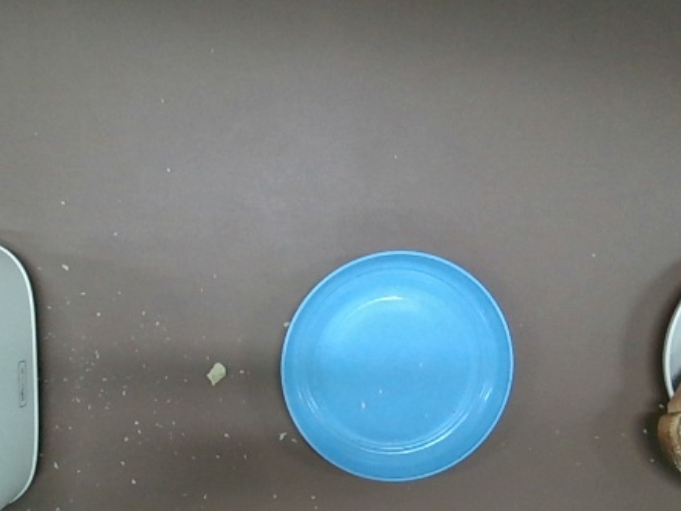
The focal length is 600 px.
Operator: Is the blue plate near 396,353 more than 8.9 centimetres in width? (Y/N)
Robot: Y
